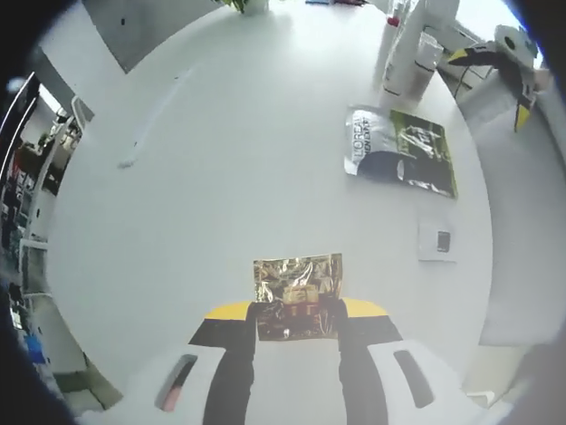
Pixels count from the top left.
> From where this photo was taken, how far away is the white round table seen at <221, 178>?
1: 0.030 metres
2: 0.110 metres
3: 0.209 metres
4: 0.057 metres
3
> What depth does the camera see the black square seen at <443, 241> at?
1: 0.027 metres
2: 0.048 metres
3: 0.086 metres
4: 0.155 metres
4
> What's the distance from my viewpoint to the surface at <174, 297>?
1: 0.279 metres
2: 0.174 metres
2
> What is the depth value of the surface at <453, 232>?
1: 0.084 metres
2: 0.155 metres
2
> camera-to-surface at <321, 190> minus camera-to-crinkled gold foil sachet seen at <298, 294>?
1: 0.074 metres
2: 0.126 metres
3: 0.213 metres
1
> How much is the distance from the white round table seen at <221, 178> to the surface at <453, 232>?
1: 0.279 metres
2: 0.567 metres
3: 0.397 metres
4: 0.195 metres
1
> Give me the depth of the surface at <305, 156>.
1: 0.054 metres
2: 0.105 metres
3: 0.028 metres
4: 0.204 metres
4
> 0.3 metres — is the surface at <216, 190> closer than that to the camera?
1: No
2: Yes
2
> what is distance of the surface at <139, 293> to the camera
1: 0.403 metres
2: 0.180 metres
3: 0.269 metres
2
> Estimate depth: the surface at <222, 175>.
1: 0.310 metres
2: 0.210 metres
2
